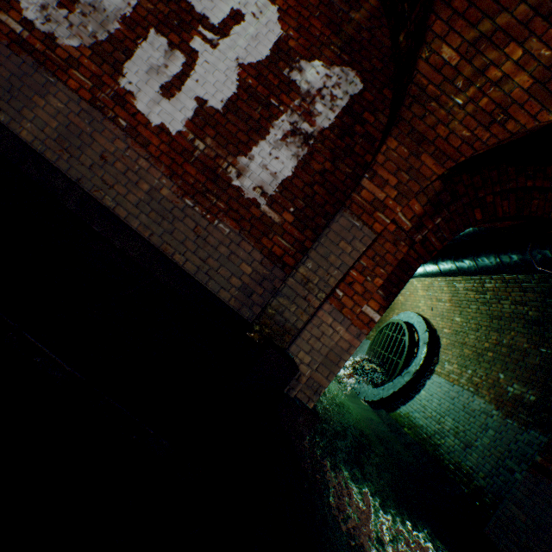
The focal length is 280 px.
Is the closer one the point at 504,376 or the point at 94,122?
the point at 94,122

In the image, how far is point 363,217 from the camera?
113 inches

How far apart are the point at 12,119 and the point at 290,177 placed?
9.84ft

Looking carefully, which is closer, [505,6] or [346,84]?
[505,6]

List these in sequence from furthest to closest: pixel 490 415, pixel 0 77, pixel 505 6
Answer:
1. pixel 490 415
2. pixel 0 77
3. pixel 505 6

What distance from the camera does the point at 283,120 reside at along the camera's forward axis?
3.08 m

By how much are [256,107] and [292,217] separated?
129 centimetres

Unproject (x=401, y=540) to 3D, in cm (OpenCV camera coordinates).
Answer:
(147, 310, 324)

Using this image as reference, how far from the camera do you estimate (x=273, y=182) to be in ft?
10.0

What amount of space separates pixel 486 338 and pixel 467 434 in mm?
2215

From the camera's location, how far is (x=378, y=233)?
288 centimetres

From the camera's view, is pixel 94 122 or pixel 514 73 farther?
pixel 94 122

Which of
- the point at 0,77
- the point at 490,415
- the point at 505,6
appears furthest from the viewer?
the point at 490,415

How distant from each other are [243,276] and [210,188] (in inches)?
40.4

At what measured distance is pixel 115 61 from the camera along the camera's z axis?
300cm

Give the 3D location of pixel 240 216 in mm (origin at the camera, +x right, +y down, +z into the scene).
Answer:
(-392, -656, 3020)

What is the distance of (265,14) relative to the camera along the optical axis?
3.11m

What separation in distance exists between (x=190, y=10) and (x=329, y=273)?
329cm

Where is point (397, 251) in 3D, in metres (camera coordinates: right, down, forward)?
(1.32, -0.27, 3.00)

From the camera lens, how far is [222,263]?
2.99m

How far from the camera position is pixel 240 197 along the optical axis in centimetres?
303

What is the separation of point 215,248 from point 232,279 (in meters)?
0.39

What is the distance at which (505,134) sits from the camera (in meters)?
2.64
